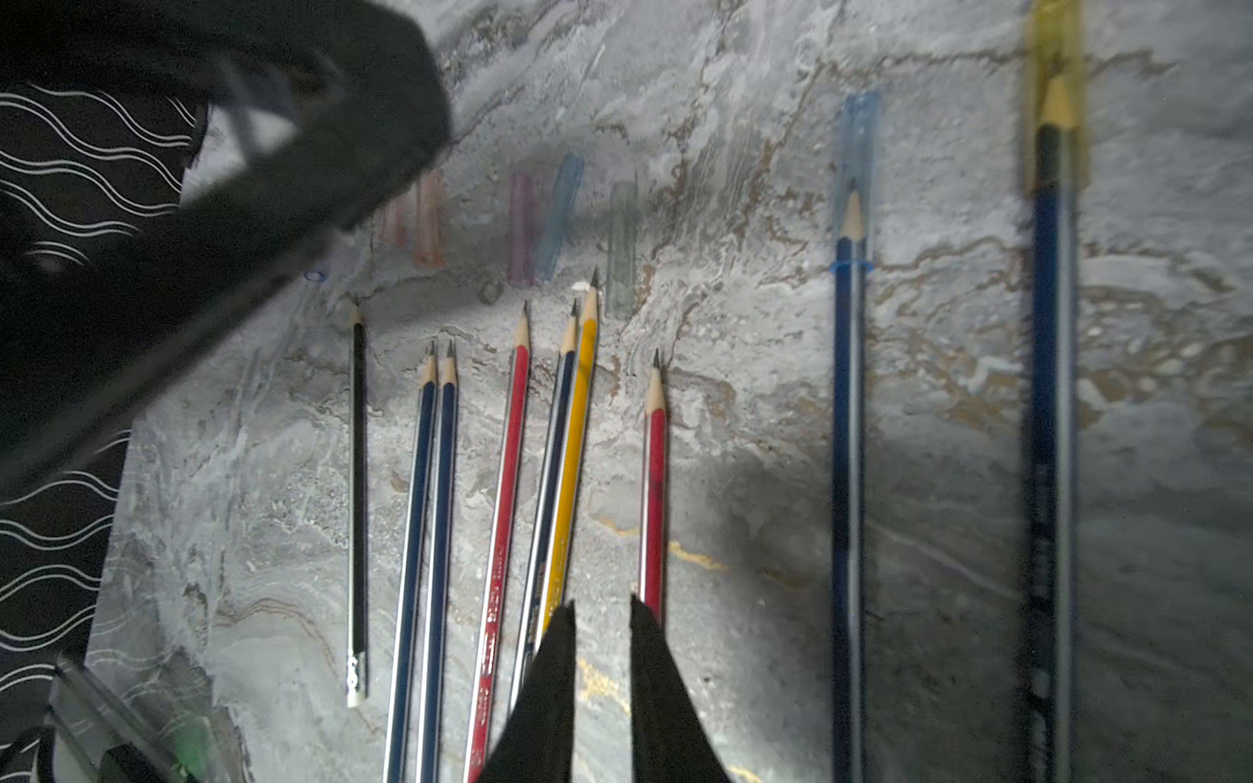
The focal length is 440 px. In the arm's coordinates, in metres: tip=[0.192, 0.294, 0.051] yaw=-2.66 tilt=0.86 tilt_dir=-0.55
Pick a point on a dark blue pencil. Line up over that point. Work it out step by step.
Dark blue pencil: pixel (441, 526)
Spot straight below the gripper: (681, 597)
Error right in the image ≈ -0.103 m
Error up in the image ≈ 0.017 m
Image right, in the arm's axes = (cos(yaw), sin(yaw)) = (cos(-2.66), sin(-2.66)) = (-0.886, -0.463)
Image up, in the arm's axes = (-sin(yaw), cos(yaw)) = (0.463, -0.886)
Move = error right * image right + error up * image up = -0.103 * (-0.886, -0.463) + 0.017 * (0.463, -0.886) = (0.099, 0.033) m
Goal = tip + move = (0.192, 0.294) + (0.099, 0.033) = (0.291, 0.327) m
Distance to move = sqrt(0.099^2 + 0.033^2) = 0.104 m
Lined up already (within 0.02 m)? 0.104 >= 0.02, so no
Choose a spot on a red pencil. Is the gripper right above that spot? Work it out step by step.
Red pencil: pixel (515, 414)
Spot straight below the gripper: (681, 597)
Error right in the image ≈ -0.062 m
Error up in the image ≈ 0.056 m
Image right, in the arm's axes = (cos(yaw), sin(yaw)) = (cos(-2.66), sin(-2.66)) = (-0.886, -0.463)
Image up, in the arm's axes = (-sin(yaw), cos(yaw)) = (0.463, -0.886)
Move = error right * image right + error up * image up = -0.062 * (-0.886, -0.463) + 0.056 * (0.463, -0.886) = (0.081, -0.021) m
Goal = tip + move = (0.192, 0.294) + (0.081, -0.021) = (0.273, 0.273) m
Distance to move = sqrt(0.081^2 + (-0.021)^2) = 0.084 m
Lined up (within 0.02 m)? 0.084 >= 0.02, so no
